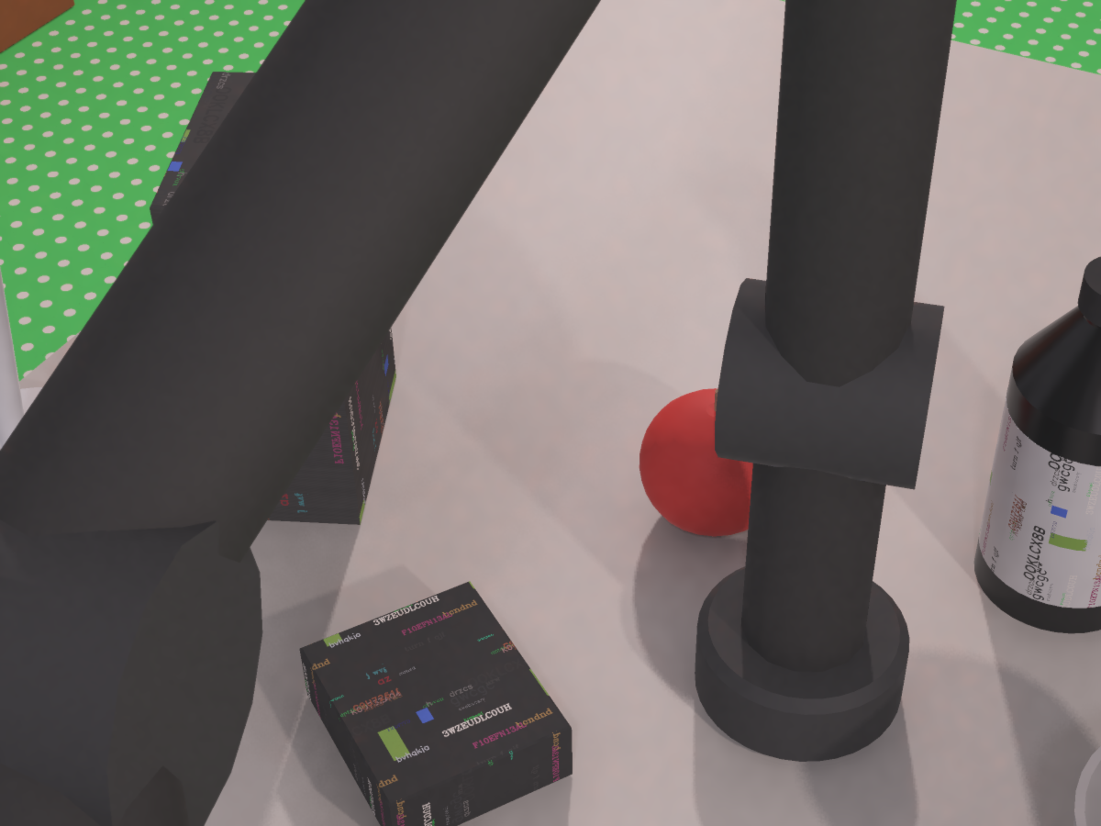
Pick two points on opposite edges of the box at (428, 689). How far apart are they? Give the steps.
Physical size: about 8.7 cm
Edge pixels: (394, 611), (484, 812)
Size in the image = sqrt((484 - 394)^2 + (812 - 611)^2) = 220 px
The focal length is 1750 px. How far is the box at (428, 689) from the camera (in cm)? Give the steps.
Distance = focal length * physical size / size in the image = 1750 * 8.7 / 220 = 69.2 cm
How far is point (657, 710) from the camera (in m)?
0.674
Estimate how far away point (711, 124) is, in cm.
99.6
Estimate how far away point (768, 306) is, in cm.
55.3
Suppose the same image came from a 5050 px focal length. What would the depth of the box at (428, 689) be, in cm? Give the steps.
Distance = focal length * physical size / size in the image = 5050 * 8.7 / 220 = 199.7 cm
